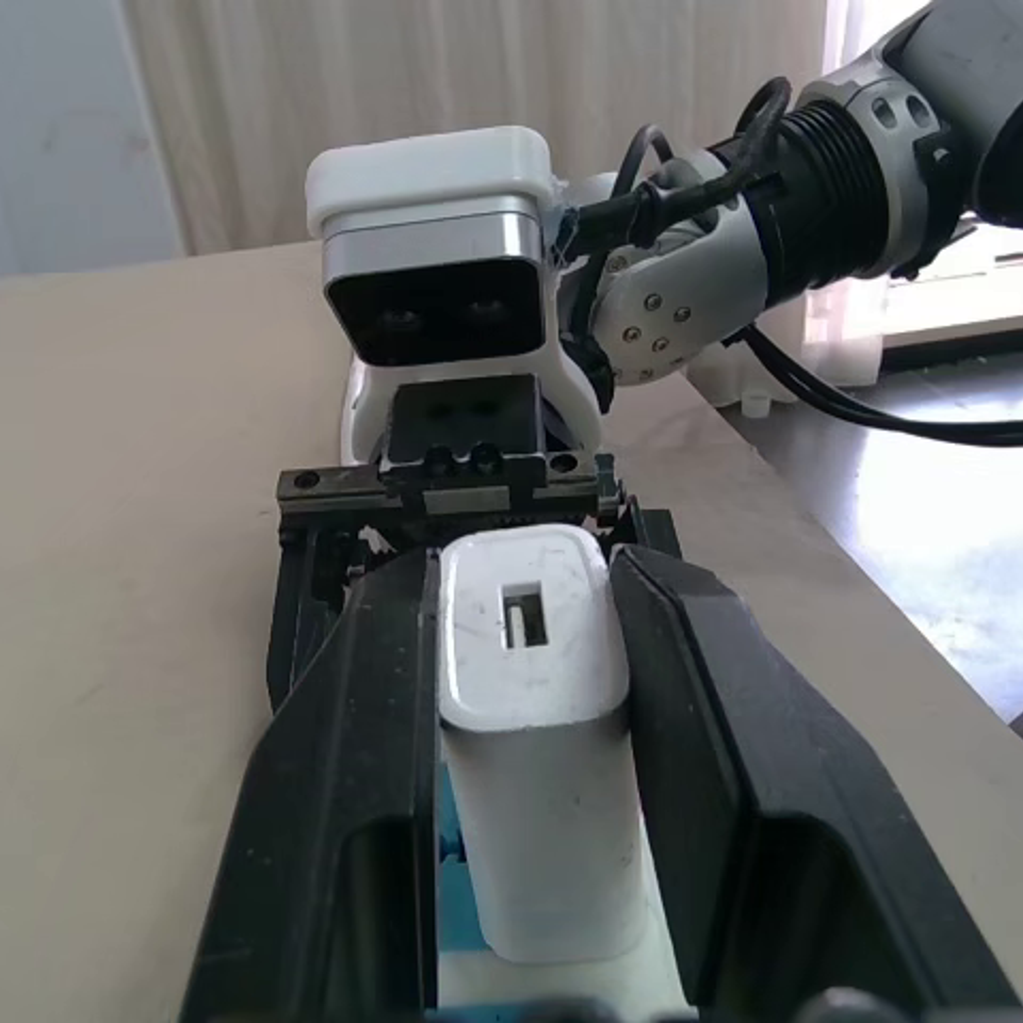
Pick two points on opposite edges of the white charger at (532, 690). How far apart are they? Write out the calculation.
Real span: about 5.6 cm
Edges: (513, 530), (566, 962)
Apparent span = sqrt((566 - 513)^2 + (962 - 530)^2) = 435 px
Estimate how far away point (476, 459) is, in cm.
18.1
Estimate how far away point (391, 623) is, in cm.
8.1
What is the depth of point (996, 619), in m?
1.28
